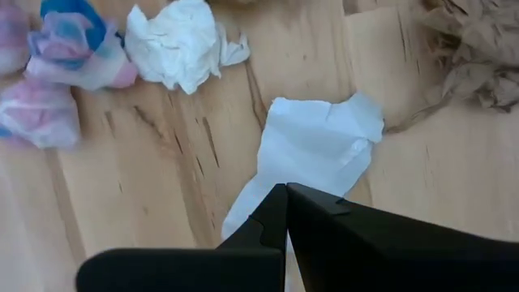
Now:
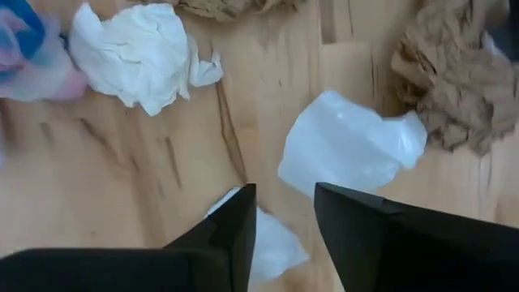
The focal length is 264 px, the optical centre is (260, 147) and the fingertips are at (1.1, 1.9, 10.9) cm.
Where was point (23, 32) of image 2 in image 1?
[90, 29]
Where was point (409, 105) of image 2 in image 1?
[447, 62]
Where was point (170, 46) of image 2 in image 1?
[201, 30]
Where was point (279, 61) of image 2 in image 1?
[302, 36]
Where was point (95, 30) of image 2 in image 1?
[141, 23]
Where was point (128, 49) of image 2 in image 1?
[168, 37]
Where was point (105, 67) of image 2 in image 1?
[151, 56]
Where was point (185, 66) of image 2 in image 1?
[215, 48]
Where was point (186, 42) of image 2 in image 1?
[214, 26]
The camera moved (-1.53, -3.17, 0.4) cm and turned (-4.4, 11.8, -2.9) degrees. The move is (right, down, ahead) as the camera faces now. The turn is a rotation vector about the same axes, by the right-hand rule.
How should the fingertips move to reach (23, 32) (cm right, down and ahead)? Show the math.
Match in image 1: (90, 29)
Lens distortion: small
With the camera's turn undone = (90, 29) rotated by (4.4, -11.8, 2.9) degrees = (-2, -33)
Shift in y = -33 - 32 = -65 px
Pixels from centre = -33 - 147 = -180 px
Depth = (focal length * move down - pixels from centre * move ahead) / shift = (264 * (-3.17) - (-180) * 0.4) / (-65) = (-836.88 - (-72)) / (-65) = -764.88 / (-65) = 11.8 cm
Right of the camera = (x - centre x) * depth / focal length = (23 - 260) * 11.8 / 264 = -10.6 cm
Down from the camera = (y - centre y) * depth / focal length = (32 - 147) * 11.8 / 264 = -5.1 cm
Offset = (right, down, depth) - fingertips = (-10.6, -5.1, 11.8) - (1.1, 1.9, 10.9) = (-11.7, -7.0, 0.9) cm
Is that point where the fingertips would close? no
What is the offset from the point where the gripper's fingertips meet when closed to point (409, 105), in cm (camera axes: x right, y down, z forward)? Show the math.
Match in image 1: (447, 62)
Lens distortion: small
With the camera's turn undone = (447, 62) rotated by (4.4, -11.8, 2.9) degrees = (382, 58)
Shift in y = 58 - 105 = -47 px
Pixels from centre = 58 - 147 = -89 px
Depth = (focal length * move down - pixels from centre * move ahead) / shift = (264 * (-3.17) - (-89) * 0.4) / (-47) = (-836.88 - (-35.6)) / (-47) = -801.28 / (-47) = 17.0 cm
Right of the camera = (x - centre x) * depth / focal length = (409 - 260) * 17.0 / 264 = 9.6 cm
Down from the camera = (y - centre y) * depth / focal length = (105 - 147) * 17.0 / 264 = -2.7 cm
Offset = (right, down, depth) - fingertips = (9.6, -2.7, 17.0) - (1.1, 1.9, 10.9) = (8.5, -4.6, 6.1) cm
Is that point where the fingertips would close? no
